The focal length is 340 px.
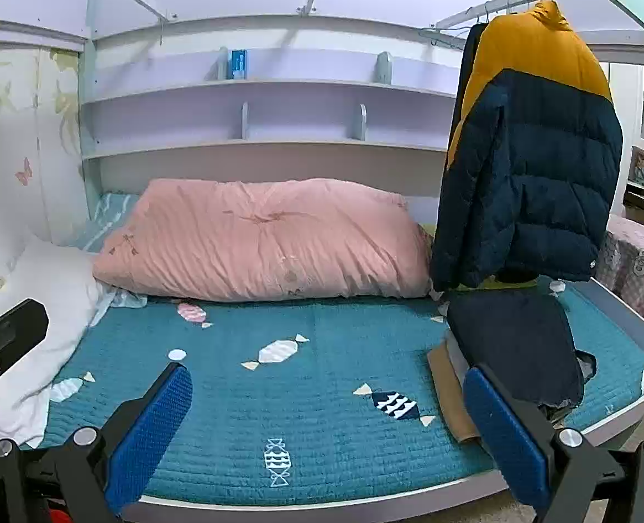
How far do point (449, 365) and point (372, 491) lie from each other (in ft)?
0.99

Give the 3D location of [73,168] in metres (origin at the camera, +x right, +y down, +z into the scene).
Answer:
(-1.045, -0.401, 1.113)

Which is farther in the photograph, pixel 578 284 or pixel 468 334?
pixel 578 284

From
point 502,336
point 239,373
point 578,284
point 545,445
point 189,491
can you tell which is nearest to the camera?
point 545,445

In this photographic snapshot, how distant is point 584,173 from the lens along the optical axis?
0.69 m

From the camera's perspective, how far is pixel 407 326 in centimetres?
87.3

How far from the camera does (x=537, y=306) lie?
0.63 m

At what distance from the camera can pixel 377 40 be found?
4.059 feet

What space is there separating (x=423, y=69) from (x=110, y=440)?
5.263ft

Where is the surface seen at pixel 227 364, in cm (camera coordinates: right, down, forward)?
(-21.0, 22.8, 71.0)

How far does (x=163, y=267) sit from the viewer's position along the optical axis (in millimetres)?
844

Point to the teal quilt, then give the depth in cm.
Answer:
[303, 409], 60.7 cm

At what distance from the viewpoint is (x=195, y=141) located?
4.150 ft

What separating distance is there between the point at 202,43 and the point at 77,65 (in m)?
0.57

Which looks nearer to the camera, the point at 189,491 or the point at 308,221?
the point at 189,491

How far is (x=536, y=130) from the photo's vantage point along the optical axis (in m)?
0.68

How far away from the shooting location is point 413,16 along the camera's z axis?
116.7cm

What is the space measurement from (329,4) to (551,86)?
0.97 m
